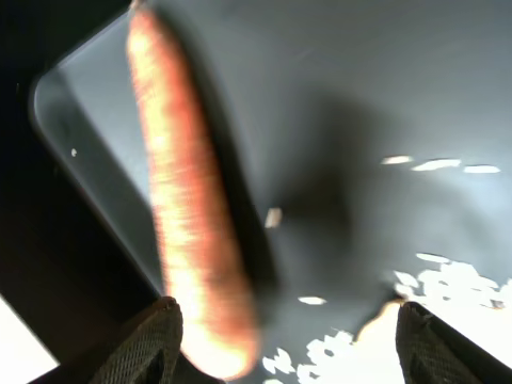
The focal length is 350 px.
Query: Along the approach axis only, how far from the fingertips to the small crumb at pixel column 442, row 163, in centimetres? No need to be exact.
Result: 4 centimetres
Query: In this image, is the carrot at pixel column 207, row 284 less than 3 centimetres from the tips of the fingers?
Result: no
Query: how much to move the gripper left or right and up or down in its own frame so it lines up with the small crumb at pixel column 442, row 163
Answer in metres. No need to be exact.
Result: right 0.05 metres, up 0.03 metres
